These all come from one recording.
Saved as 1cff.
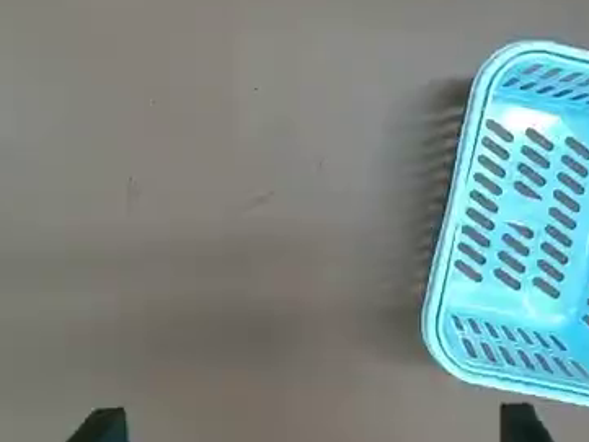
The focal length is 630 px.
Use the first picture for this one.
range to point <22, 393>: 68.7 cm
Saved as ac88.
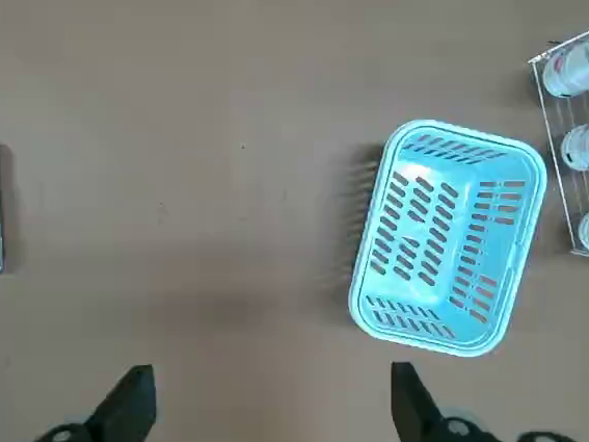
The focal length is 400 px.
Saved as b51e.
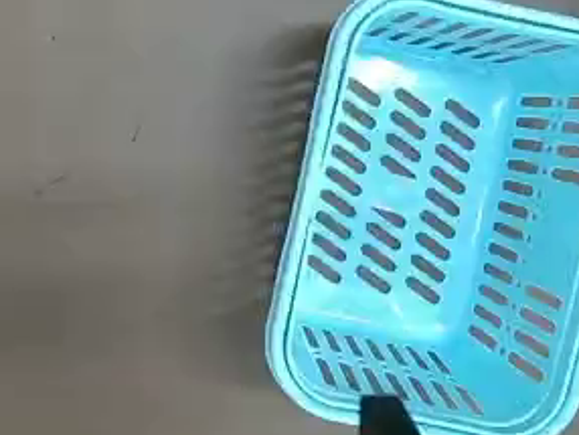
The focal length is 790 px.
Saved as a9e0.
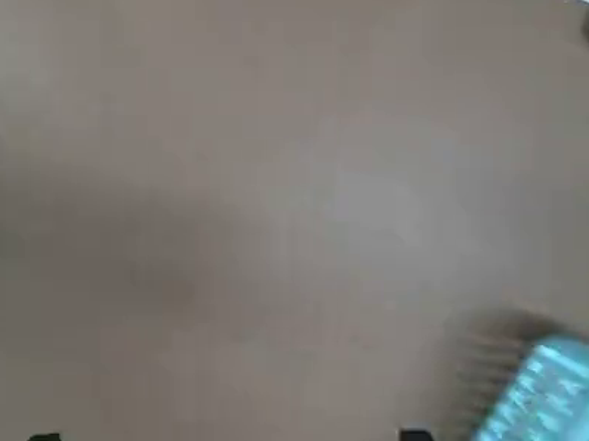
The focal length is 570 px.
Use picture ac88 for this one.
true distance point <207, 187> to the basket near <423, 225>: 34.3 cm
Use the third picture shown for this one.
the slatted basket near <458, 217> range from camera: 65.5 cm
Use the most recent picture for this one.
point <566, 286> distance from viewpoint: 54.9 cm
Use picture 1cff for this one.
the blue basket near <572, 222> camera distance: 61.5 cm
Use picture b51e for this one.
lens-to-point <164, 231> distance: 62.1 cm
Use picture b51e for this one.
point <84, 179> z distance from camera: 60.5 cm
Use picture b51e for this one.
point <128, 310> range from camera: 62.7 cm
